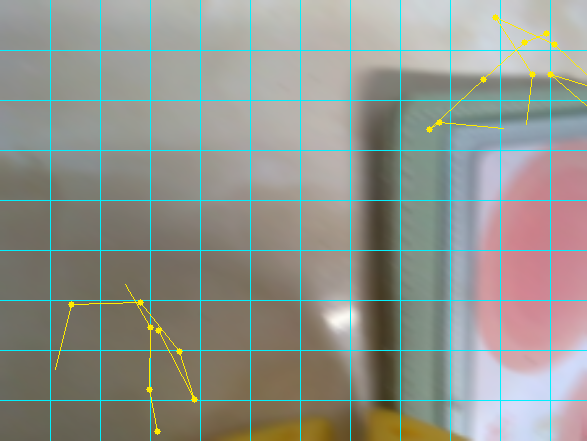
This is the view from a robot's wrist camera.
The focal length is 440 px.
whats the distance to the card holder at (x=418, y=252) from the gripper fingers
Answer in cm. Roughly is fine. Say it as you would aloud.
Four centimetres
